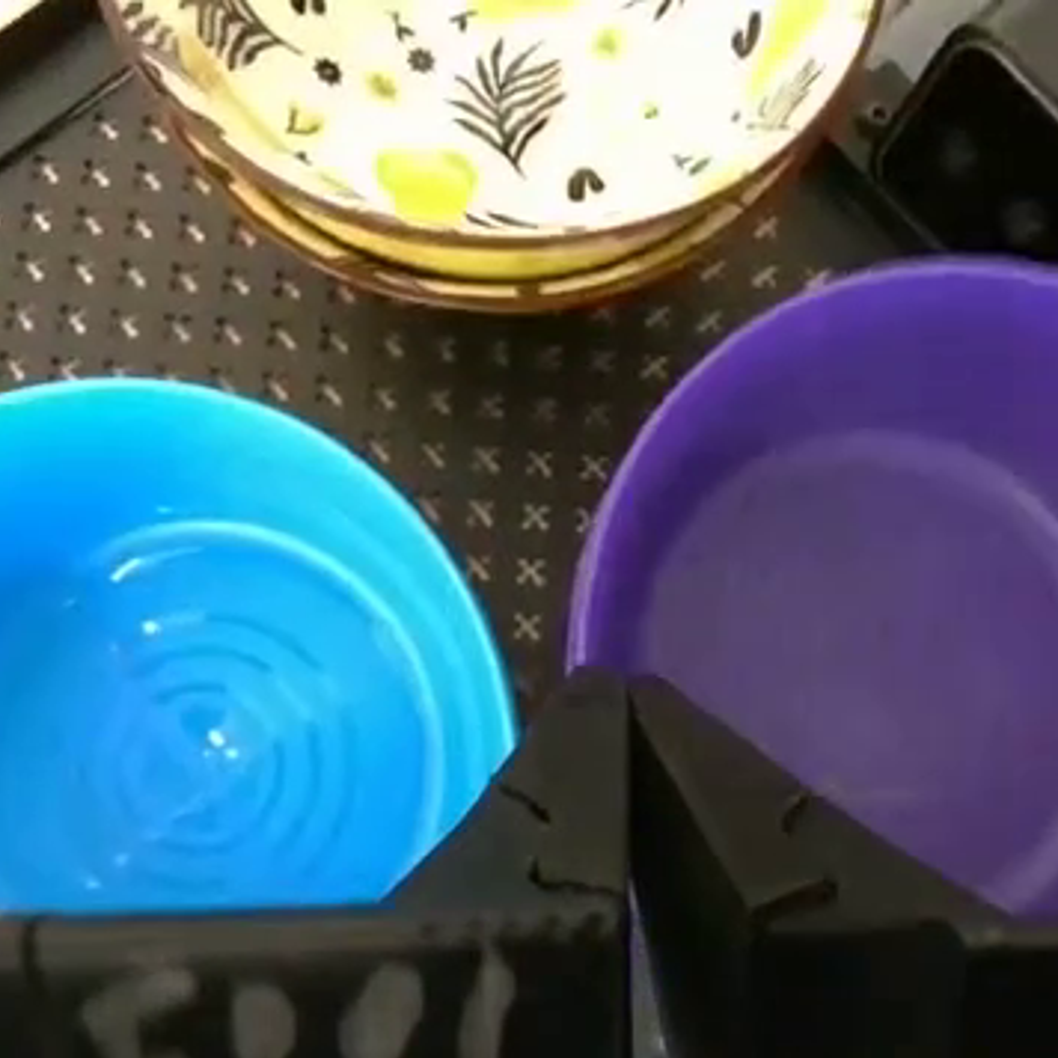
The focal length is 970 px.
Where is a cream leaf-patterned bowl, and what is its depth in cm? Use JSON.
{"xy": [500, 138], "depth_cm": 18.5}
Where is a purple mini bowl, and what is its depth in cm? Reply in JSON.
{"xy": [976, 551], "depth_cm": 18.2}
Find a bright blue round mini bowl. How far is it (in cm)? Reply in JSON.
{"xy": [99, 682], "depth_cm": 17.9}
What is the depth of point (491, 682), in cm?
13.5
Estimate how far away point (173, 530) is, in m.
0.177
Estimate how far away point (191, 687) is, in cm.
18.0
